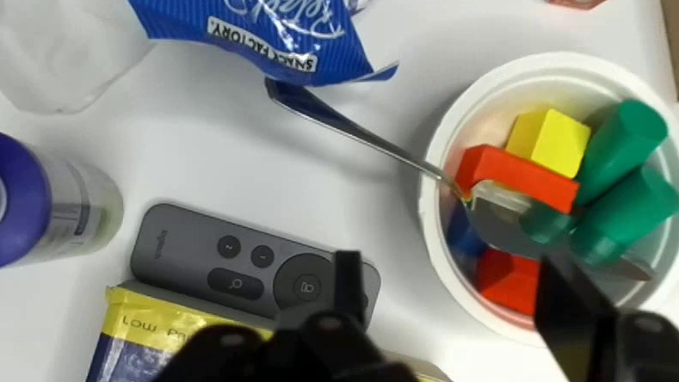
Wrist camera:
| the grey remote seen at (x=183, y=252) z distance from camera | 35.3 cm |
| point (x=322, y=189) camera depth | 37.1 cm |
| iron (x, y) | Iron not visible |
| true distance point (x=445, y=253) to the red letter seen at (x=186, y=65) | Not in frame |
